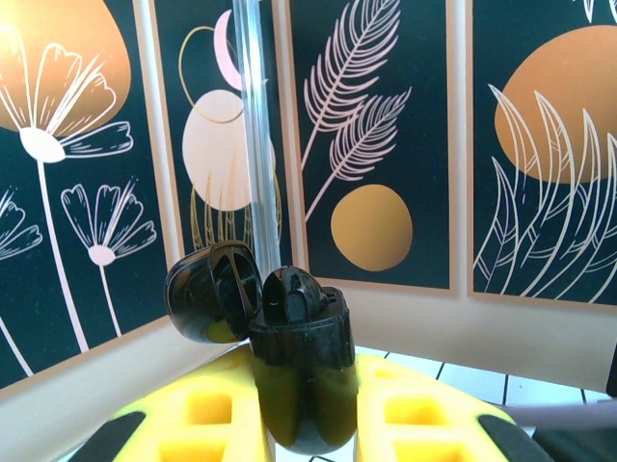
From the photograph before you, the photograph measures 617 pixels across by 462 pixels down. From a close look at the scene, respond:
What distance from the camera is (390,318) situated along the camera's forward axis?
793 millimetres

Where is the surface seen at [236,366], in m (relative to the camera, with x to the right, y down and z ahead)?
(-0.014, 0.028, 0.079)

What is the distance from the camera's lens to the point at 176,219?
2.285 ft

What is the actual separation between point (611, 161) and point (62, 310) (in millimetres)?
828

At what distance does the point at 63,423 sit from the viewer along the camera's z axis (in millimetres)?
529

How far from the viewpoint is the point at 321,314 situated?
0.074 meters

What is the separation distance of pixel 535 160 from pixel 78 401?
0.795 meters

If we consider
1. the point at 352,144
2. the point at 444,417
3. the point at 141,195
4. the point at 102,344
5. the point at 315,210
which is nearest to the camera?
the point at 444,417

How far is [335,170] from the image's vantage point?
31.46 inches

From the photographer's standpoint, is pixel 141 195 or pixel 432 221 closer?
pixel 141 195

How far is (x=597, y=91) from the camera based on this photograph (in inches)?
21.99

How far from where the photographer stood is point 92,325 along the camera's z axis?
56.5 centimetres

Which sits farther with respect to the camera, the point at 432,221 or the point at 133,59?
the point at 432,221

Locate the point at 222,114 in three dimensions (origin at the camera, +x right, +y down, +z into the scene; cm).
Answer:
(-17.5, -24.8, 79.1)

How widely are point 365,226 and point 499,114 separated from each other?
315 mm

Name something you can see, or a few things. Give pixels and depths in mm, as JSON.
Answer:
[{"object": "black charging case", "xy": [301, 366], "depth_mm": 68}]

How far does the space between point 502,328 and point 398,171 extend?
1.130ft

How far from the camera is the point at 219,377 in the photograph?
0.074 metres
